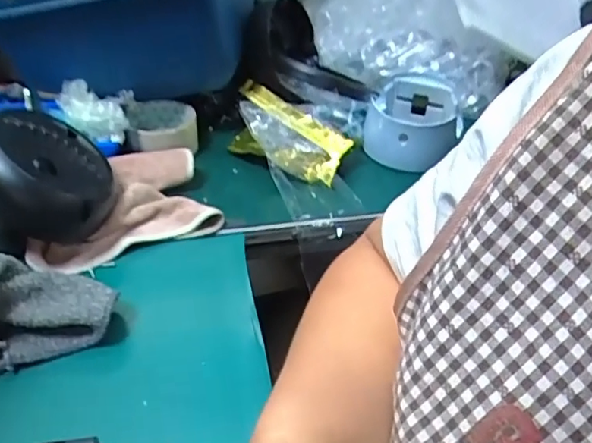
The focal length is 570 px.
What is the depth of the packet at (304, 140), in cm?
63.3
